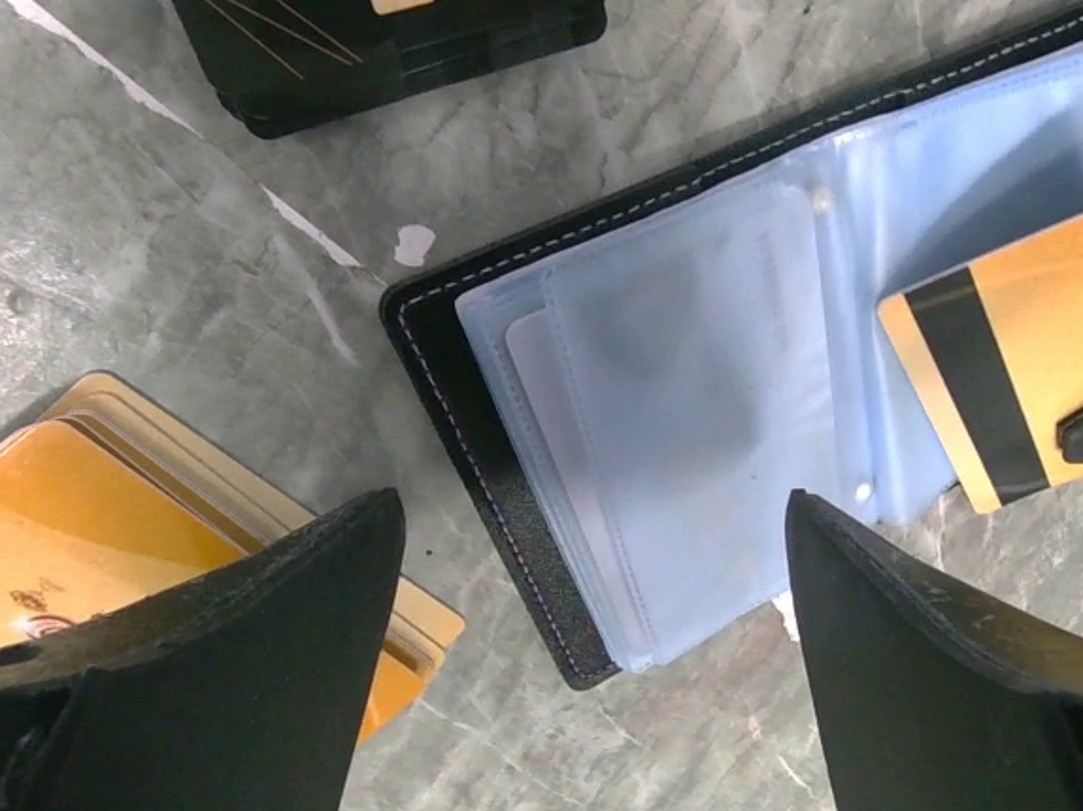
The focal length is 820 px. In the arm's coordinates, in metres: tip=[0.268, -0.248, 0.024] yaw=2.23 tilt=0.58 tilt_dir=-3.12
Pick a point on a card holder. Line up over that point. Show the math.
Card holder: pixel (649, 357)
Spot straight below the gripper: (578, 489)
Error right in the picture ≈ 0.014 m
Error up in the picture ≈ 0.025 m
Picture right, in the arm's axes = (cos(yaw), sin(yaw)) = (cos(2.23), sin(2.23)) = (-0.612, 0.790)
Picture up, in the arm's axes = (-sin(yaw), cos(yaw)) = (-0.790, -0.612)
Move = error right · picture right + error up · picture up = 0.014 · (-0.612, 0.790) + 0.025 · (-0.790, -0.612) = (-0.028, -0.004) m
Target = tip + move = (0.268, -0.248) + (-0.028, -0.004) = (0.240, -0.252) m
Distance to move = √((-0.028)² + (-0.004)²) = 0.028 m
Already lined up (within 0.02 m)? 0.028 ≥ 0.02, so no
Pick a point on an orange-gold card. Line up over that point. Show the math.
Orange-gold card: pixel (1055, 315)
Spot straight below the gripper: (578, 489)
Error right in the picture ≈ 0.099 m
Error up in the picture ≈ 0.027 m
Picture right, in the arm's axes = (cos(yaw), sin(yaw)) = (cos(2.23), sin(2.23)) = (-0.612, 0.790)
Picture up, in the arm's axes = (-sin(yaw), cos(yaw)) = (-0.790, -0.612)
Move = error right · picture right + error up · picture up = 0.099 · (-0.612, 0.790) + 0.027 · (-0.790, -0.612) = (-0.082, 0.062) m
Target = tip + move = (0.268, -0.248) + (-0.082, 0.062) = (0.186, -0.186) m
Distance to move = √((-0.082)² + 0.062²) = 0.103 m
Already lined up (within 0.02 m)? 0.103 ≥ 0.02, so no
